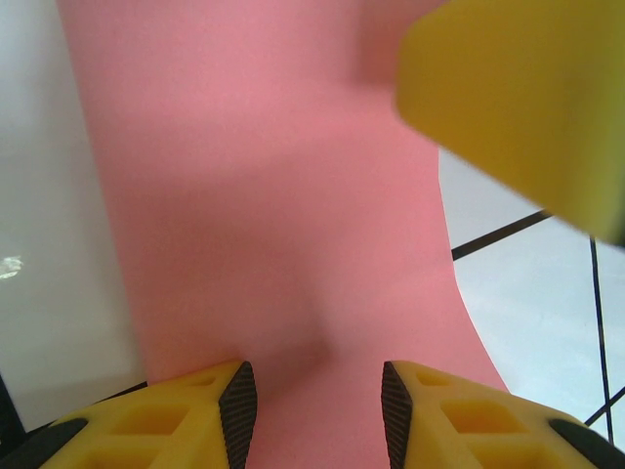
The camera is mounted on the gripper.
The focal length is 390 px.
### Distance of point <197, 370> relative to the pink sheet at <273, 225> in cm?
3.8 cm.

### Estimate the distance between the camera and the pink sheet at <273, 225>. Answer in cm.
9.3 cm.

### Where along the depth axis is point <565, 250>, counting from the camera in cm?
15.3 cm.

